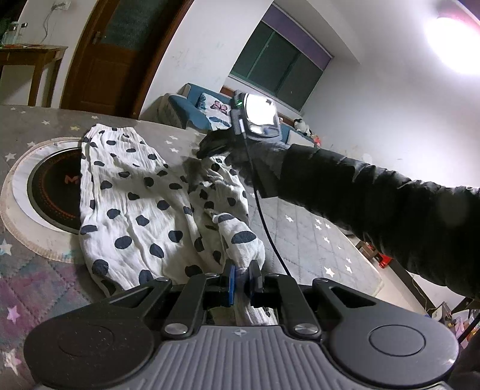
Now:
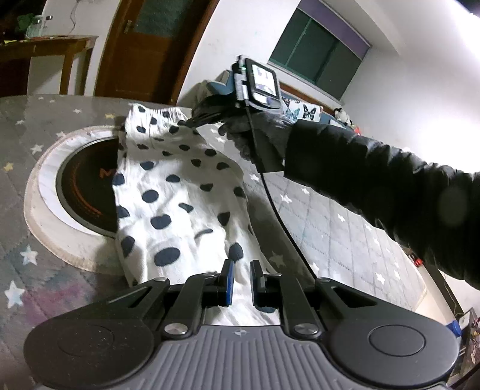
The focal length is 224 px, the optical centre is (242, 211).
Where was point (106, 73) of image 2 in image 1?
[72, 85]
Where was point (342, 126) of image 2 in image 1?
[303, 137]
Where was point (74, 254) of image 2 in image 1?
[43, 247]
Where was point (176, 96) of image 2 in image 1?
[138, 110]
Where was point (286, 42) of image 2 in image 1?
[248, 54]
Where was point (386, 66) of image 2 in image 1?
[346, 76]
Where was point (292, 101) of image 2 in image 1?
hidden
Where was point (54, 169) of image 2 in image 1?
[26, 175]
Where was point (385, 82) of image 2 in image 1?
[345, 91]
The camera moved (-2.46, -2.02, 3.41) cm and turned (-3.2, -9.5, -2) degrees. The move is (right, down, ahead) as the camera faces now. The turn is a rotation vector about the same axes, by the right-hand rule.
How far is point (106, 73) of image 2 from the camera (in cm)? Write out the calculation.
Match in image 1: (72, 85)
Lens distortion: too large to triangulate
Estimated depth ≈ 155.6 cm
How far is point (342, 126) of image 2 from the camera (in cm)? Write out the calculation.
Match in image 1: (303, 137)
Lens distortion: too large to triangulate
Estimated depth ≈ 278.5 cm
